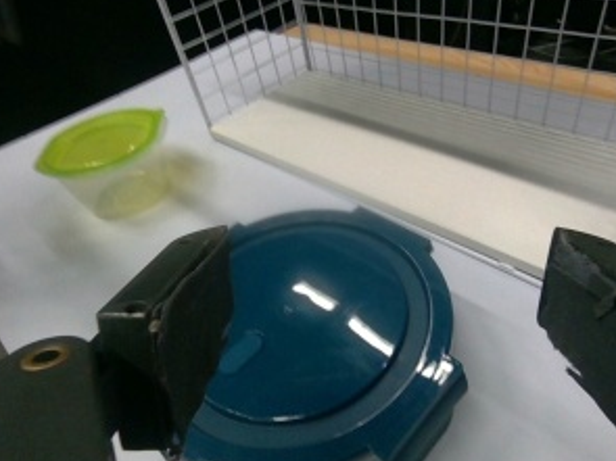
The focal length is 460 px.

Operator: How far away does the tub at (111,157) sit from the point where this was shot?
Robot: 38.2 cm
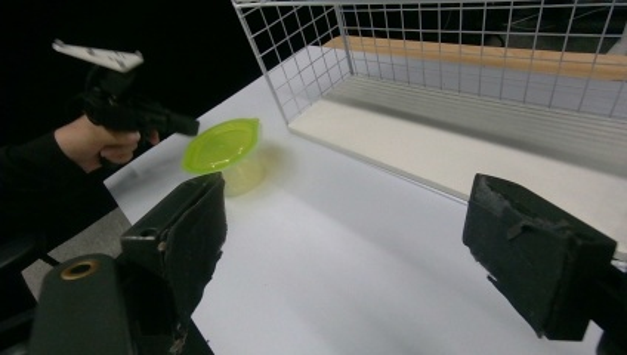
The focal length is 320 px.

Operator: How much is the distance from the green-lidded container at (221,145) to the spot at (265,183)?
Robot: 7.4 cm
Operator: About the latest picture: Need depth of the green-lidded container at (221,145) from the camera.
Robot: 40.8 cm
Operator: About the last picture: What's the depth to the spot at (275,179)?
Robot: 41.9 cm
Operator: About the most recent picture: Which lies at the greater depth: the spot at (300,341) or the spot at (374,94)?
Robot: the spot at (374,94)
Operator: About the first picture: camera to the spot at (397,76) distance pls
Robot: 52.3 cm
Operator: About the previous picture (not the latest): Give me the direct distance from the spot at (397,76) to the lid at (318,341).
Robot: 41.0 cm
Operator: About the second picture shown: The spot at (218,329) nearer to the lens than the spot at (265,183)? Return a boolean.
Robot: true
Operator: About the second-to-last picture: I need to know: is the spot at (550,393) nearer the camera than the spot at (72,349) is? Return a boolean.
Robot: false
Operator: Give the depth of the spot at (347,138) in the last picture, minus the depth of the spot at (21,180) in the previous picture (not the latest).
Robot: -8.8 cm
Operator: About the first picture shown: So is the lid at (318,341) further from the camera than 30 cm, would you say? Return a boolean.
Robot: false
